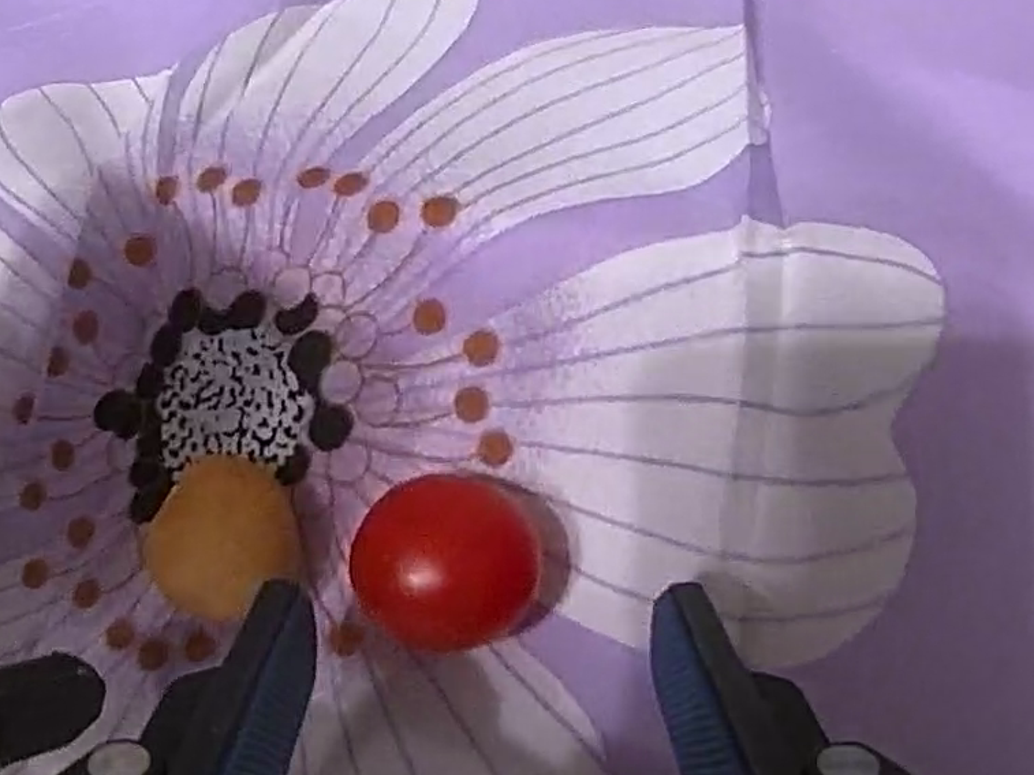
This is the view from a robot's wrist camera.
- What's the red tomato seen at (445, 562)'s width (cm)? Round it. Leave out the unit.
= 3
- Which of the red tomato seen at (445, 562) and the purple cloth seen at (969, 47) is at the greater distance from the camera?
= purple cloth
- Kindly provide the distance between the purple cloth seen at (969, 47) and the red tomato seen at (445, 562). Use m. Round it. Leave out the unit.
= 0.19
